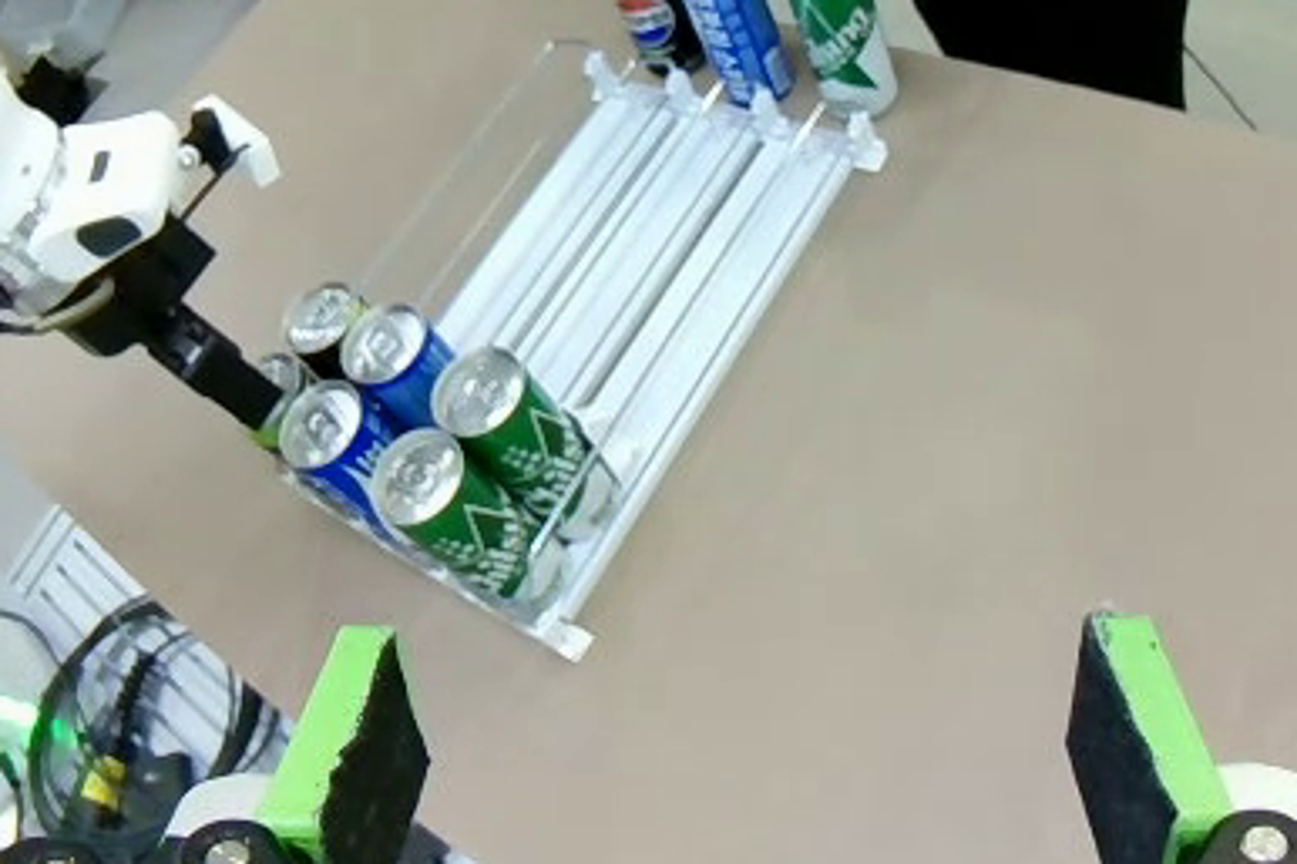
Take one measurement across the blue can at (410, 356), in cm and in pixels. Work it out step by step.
Real size ≈ 4.8 cm
Edges: (370, 399), (432, 333)
Size in pixels = √((432 - 370)² + (399 - 333)²) = 91 px
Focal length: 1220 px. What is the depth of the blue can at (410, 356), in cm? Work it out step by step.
Depth = focal length · real size / size in pixels = 1220 · 4.8 / 91 = 64.4 cm
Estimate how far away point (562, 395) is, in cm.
74.5
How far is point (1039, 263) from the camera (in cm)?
71.2
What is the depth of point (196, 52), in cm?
286.4
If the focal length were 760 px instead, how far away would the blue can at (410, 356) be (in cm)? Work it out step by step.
Depth = focal length · real size / size in pixels = 760 · 4.8 / 91 = 40.1 cm
